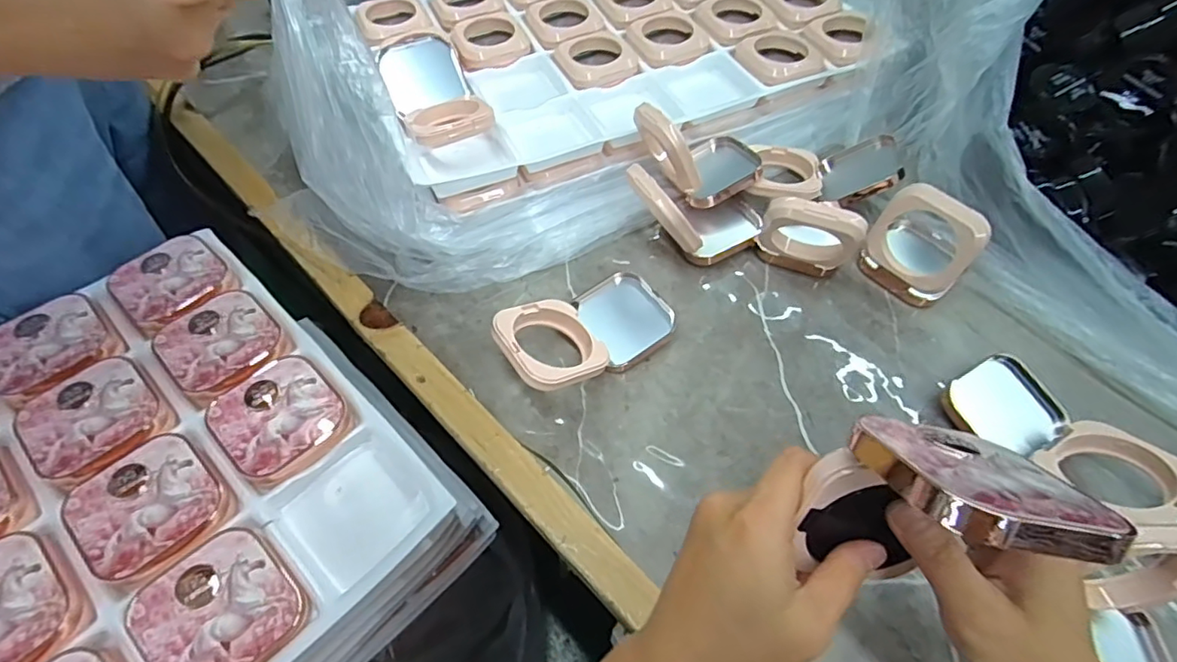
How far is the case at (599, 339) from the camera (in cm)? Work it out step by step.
Edges: (506, 358), (669, 306)
True span ≈ 13.6 cm
Span in the image = √((669 − 506)² + (358 − 306)²) = 171 px
Focal length ≈ 580 px
Depth = focal length × true span / span in the image = 580 × 13.6 / 171 = 46.1 cm
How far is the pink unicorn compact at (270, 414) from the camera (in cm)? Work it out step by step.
Edges: (228, 458), (333, 385)
True span ≈ 8.9 cm
Span in the image = √((333 − 228)² + (458 − 385)²) = 128 px
Depth = focal length × true span / span in the image = 580 × 8.9 / 128 = 40.3 cm
